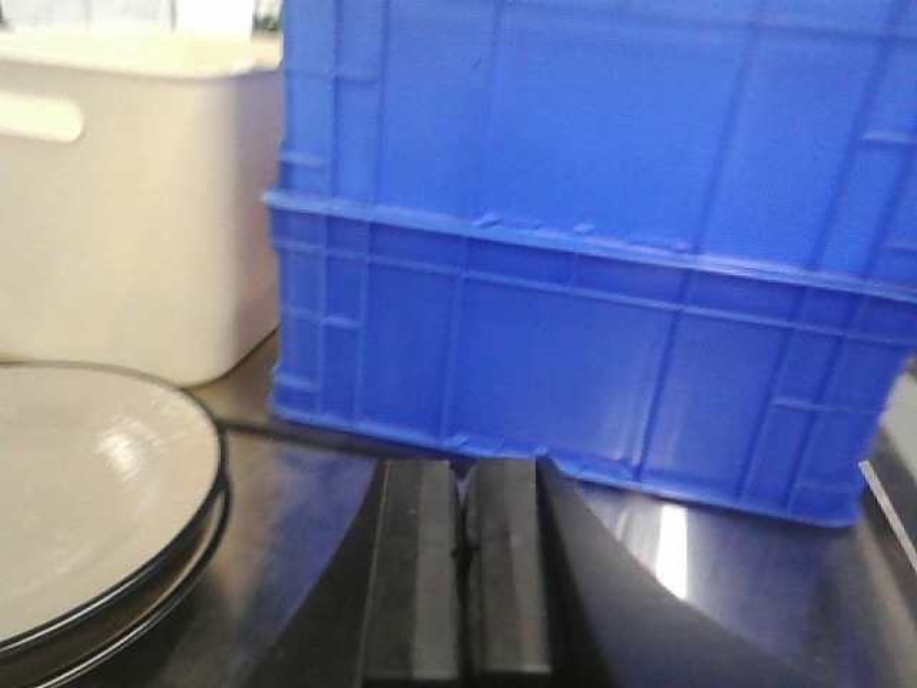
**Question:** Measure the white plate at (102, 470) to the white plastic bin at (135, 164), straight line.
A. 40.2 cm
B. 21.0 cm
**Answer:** B

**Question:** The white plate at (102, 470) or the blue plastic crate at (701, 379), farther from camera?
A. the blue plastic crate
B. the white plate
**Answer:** A

